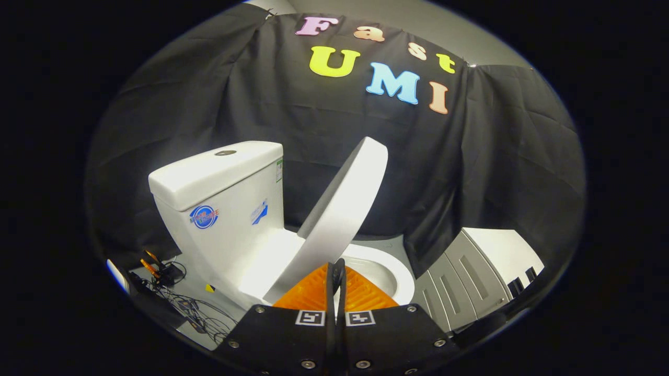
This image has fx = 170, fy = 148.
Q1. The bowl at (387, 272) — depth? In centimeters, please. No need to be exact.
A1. 43 cm

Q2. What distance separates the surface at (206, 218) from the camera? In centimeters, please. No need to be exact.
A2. 18 cm

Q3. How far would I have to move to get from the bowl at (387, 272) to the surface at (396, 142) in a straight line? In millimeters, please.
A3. 863 mm

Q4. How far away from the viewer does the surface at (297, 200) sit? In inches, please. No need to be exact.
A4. 43 in

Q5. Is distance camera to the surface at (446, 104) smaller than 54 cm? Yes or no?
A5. no

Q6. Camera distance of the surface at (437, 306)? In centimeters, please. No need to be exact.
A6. 37 cm

